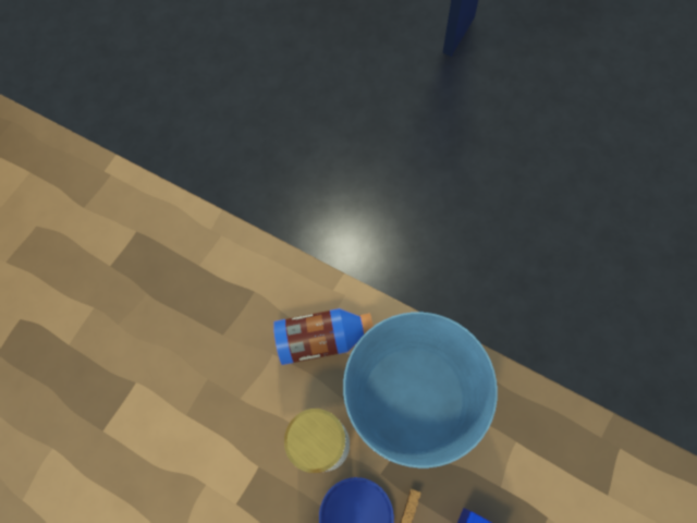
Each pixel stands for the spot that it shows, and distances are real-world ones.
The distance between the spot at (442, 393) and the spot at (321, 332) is 175 mm.
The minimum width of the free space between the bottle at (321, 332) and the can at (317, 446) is 70 mm.
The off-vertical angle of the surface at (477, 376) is 10°.
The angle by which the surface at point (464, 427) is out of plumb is 18°.
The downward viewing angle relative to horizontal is 70°.
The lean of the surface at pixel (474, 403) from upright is 16°.
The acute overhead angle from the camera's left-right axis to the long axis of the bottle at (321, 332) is 11°.
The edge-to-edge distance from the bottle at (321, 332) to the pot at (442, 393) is 14 mm.
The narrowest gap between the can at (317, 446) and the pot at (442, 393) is 10 mm.
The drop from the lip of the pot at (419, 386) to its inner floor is 113 mm.
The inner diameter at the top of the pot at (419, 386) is 164 mm.
